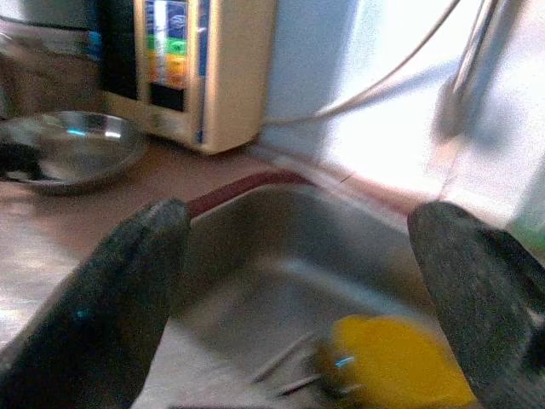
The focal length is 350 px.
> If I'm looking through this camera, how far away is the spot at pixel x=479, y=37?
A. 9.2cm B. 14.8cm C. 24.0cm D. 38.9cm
D
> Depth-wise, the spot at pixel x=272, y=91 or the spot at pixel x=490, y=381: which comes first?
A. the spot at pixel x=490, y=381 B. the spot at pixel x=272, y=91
A
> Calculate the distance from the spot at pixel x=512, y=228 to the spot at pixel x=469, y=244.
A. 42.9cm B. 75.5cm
A
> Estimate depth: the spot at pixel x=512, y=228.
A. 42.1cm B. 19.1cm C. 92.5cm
A
